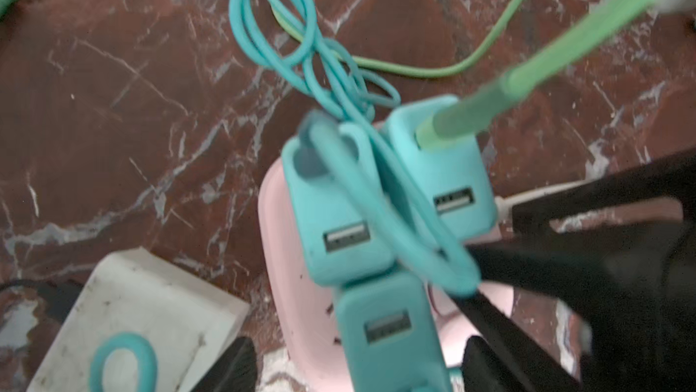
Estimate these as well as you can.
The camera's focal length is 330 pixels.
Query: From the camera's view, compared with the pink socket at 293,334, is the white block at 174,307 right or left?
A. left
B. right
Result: A. left
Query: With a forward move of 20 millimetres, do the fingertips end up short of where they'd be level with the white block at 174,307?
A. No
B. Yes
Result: B. Yes
